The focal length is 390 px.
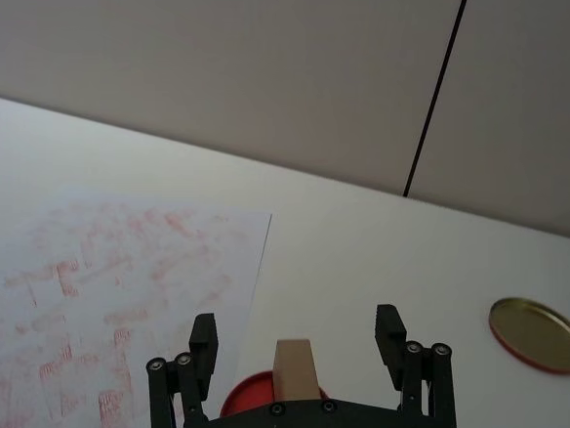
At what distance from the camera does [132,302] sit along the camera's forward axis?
0.916 feet

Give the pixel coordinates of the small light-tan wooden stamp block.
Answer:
(295, 369)

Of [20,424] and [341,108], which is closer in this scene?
[20,424]

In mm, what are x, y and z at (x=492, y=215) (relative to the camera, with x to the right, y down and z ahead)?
(224, 2, 413)

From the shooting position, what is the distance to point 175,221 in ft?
1.18

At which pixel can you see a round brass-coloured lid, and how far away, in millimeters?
(541,334), 285 millimeters

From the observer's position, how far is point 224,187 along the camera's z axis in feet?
1.36

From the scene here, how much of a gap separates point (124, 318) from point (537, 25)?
39.6 cm

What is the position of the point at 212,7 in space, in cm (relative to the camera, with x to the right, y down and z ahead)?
(-7.5, -21.3, 39.9)

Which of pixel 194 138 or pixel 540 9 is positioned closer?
pixel 540 9

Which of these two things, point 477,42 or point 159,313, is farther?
point 477,42

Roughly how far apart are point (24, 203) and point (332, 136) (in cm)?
31.5

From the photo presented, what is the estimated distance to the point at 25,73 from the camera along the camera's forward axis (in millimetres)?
528

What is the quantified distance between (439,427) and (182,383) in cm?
8.7

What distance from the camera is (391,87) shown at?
38.0 centimetres

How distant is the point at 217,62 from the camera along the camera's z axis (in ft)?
1.41

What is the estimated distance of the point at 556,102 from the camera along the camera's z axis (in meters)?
0.34

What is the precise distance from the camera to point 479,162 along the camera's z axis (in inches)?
15.29

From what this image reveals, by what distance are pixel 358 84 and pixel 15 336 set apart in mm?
357
